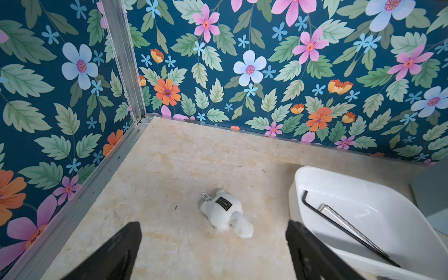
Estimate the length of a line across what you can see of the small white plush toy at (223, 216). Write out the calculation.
Actual size ~ 6.2 cm
Edge pixels: (213, 225), (240, 204)
Apparent size = sqrt((240 - 213)**2 + (225 - 204)**2) = 34 px
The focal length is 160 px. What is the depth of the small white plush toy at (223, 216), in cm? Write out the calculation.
Distance = focal length * actual size / apparent size = 160 * 6.2 / 34 = 29.2 cm
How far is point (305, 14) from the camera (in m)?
0.348
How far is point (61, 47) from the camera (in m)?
0.297
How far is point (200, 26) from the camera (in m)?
0.388
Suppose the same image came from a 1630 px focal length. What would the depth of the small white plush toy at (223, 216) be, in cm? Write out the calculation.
Distance = focal length * actual size / apparent size = 1630 * 6.2 / 34 = 297.2 cm
